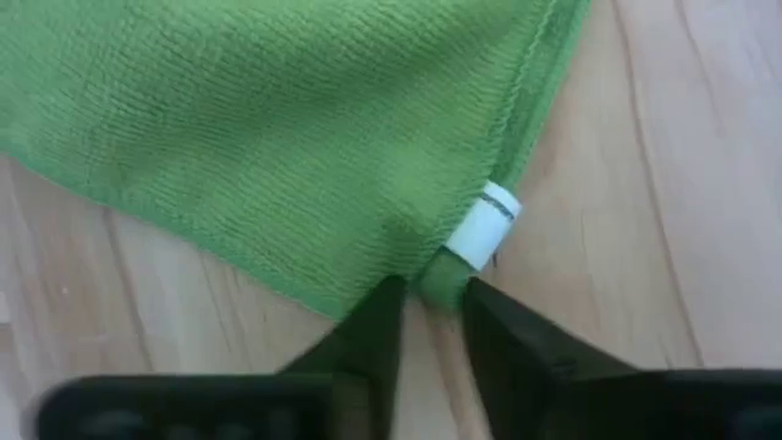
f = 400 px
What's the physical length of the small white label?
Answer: 0.021 m
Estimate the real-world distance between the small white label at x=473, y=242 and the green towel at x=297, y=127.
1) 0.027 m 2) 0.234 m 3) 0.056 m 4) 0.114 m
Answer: 3
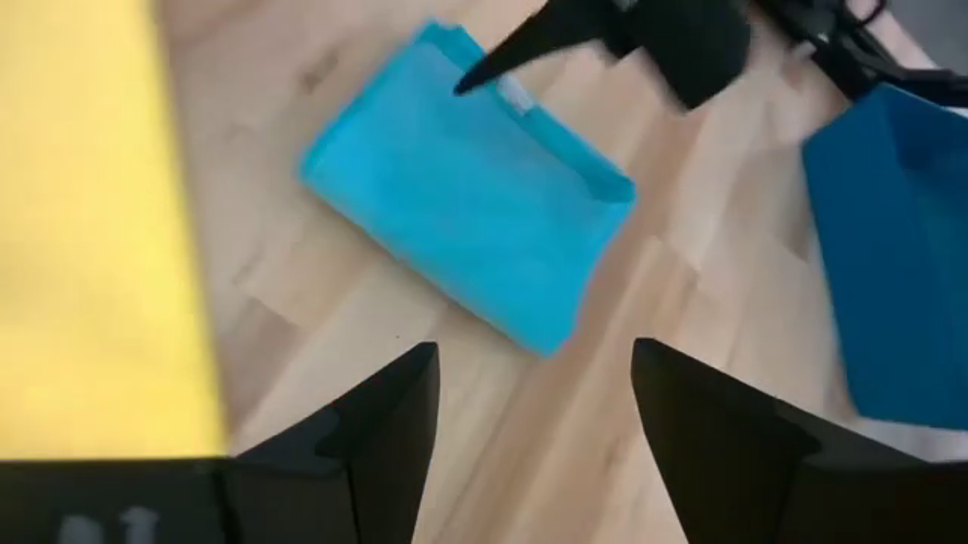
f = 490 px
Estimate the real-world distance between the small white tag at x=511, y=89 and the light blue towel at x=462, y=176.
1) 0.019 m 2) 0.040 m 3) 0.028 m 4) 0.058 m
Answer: 4
